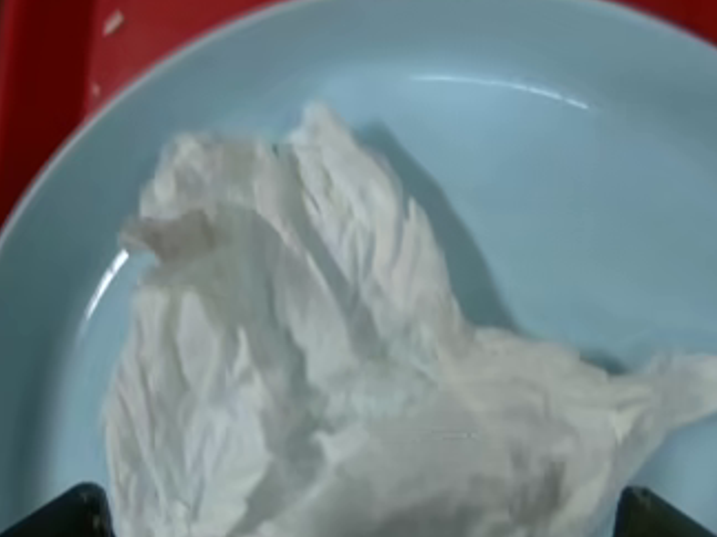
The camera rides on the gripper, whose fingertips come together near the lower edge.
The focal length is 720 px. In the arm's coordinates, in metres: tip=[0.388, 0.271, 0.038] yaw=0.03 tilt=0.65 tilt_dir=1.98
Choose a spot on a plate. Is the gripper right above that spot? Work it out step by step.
Plate: pixel (660, 215)
Going straight down, the gripper lands at: (409, 487)
Error right in the image ~ 0.044 m
Error up in the image ~ 0.048 m
Image right, in the arm's axes = (cos(yaw), sin(yaw)) = (cos(0.03), sin(0.03)) = (1.000, 0.030)
Image up, in the arm's axes = (-sin(yaw), cos(yaw)) = (-0.030, 1.000)
Move = error right * image right + error up * image up = 0.044 * (1.000, 0.030) + 0.048 * (-0.030, 1.000) = (0.043, 0.049) m
Target = tip + move = (0.388, 0.271) + (0.043, 0.049) = (0.431, 0.320) m
Distance to move = sqrt(0.043**2 + 0.049**2) = 0.065 m
Lined up (within 0.02 m)? 0.065 >= 0.02, so no
